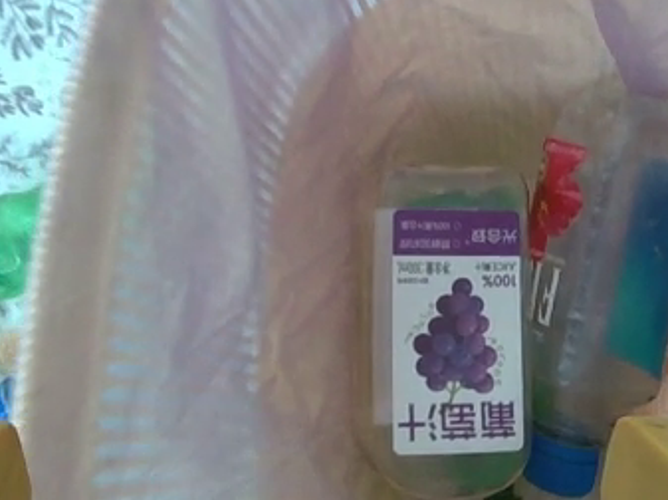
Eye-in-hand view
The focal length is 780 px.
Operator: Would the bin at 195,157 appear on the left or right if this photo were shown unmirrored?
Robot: left
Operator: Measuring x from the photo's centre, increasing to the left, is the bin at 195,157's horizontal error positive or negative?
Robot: positive
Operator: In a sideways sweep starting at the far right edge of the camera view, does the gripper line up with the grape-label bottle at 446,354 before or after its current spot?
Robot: before
